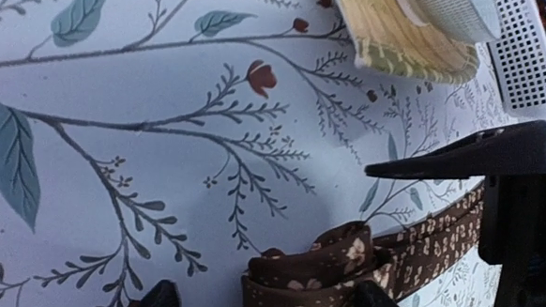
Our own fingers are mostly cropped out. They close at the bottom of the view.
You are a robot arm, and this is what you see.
How big is the sideways gap from the hand to the fabric @ (298,295), and which way? Round it. Write numbers in words.
One centimetre to the right
I want to know how far the fabric @ (298,295) is from the camera. Round it. Write numbers in words.
Eight centimetres
